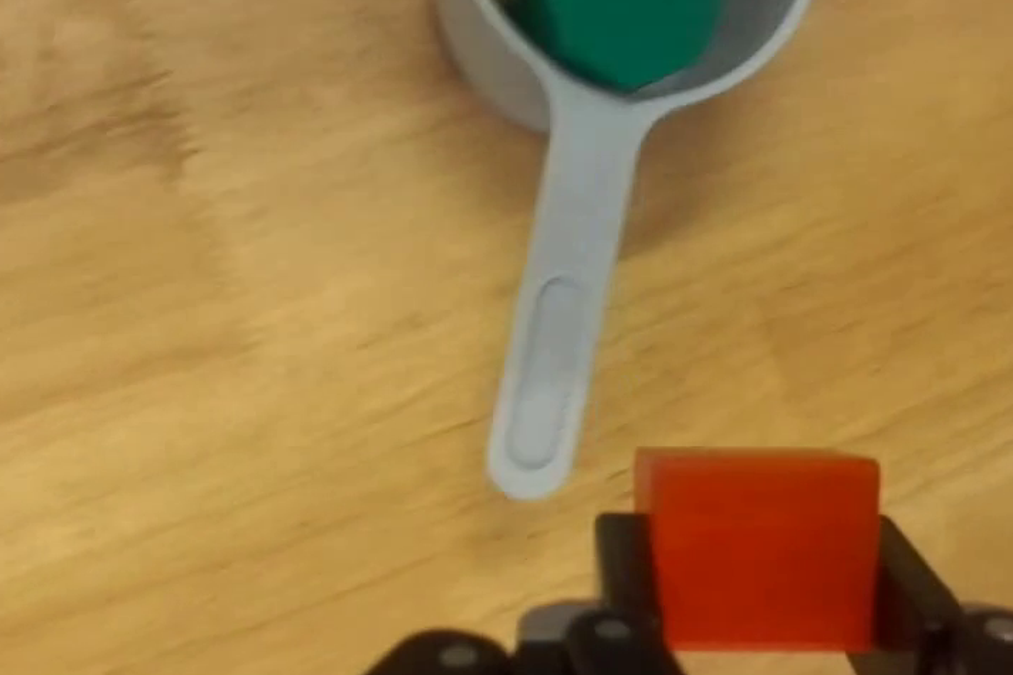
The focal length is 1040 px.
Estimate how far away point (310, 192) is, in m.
0.26
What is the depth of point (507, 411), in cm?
22.2
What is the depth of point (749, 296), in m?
0.29
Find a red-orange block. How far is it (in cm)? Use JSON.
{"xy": [767, 553], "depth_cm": 15.7}
